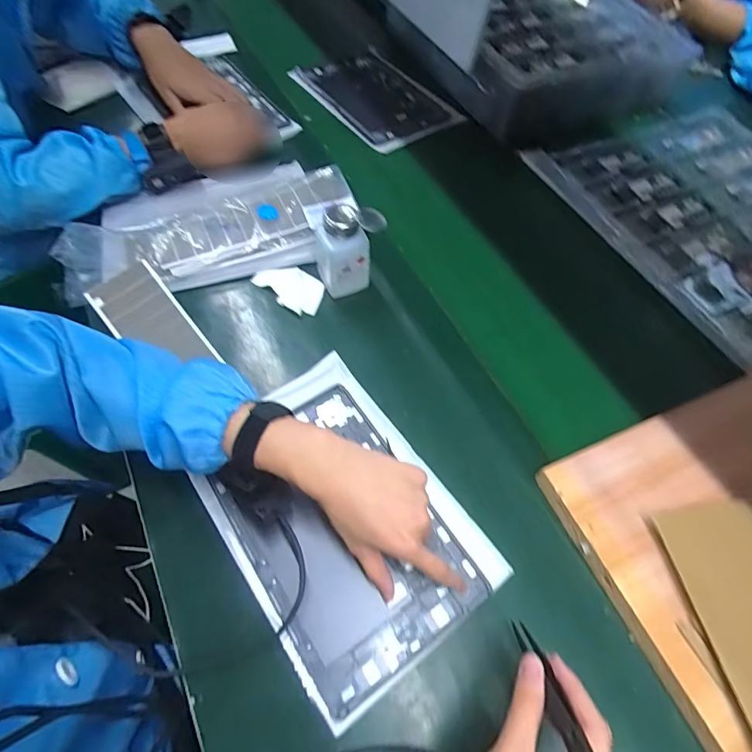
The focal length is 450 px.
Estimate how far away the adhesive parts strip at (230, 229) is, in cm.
60.5
